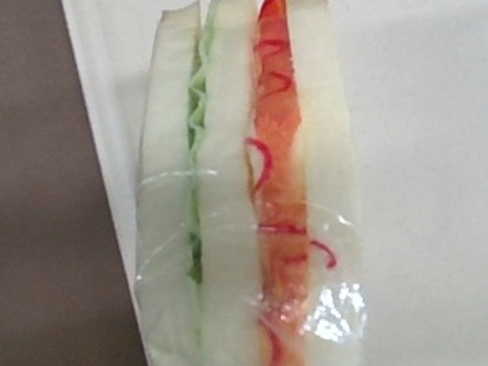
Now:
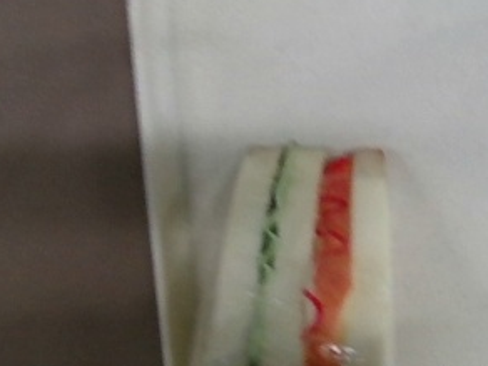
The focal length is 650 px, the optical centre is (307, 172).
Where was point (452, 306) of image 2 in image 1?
[357, 175]
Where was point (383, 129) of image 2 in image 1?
hidden
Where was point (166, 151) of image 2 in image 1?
[99, 74]
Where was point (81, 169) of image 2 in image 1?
[29, 101]
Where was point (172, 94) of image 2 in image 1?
[98, 25]
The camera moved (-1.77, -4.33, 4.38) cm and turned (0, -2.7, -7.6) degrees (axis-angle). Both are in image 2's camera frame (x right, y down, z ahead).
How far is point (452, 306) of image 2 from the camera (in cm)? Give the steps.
Same point in image 1: (357, 175)
Lens distortion: small
Corrected for the turn = (357, 175) rotated by (0, 2.7, 7.6) degrees = (387, 184)
Shift in y = 184 - 306 = -122 px
Pixels from centre = 184 - 172 = 12 px
Depth = (focal length * move down - pixels from centre * move ahead) / shift = (650 * (-4.33) - 12 * 4.38) / (-122) = (-2814.5 - 52.56) / (-122) = -2867.06 / (-122) = 23.5 cm
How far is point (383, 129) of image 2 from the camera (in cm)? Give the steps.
Same point in image 1: hidden, so can't triangulate
Depth: about 22.4 cm
